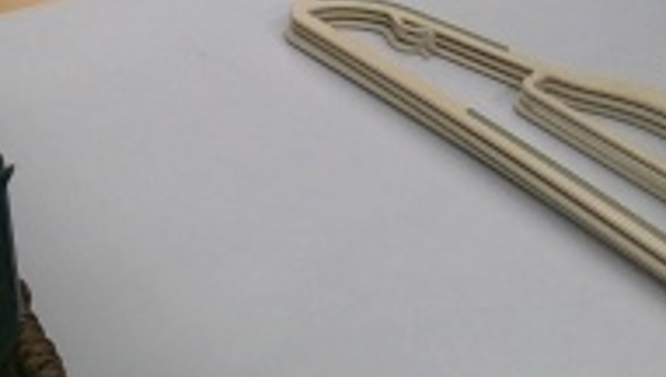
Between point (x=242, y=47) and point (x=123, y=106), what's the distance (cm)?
Approx. 8.8 cm
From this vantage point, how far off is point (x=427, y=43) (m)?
Approx. 0.463 m
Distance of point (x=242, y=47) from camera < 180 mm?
No
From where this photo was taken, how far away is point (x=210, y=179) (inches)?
Approx. 14.0 in
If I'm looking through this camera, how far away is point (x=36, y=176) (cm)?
Approx. 34.2 cm
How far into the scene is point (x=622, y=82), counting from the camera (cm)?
Approx. 44.5 cm
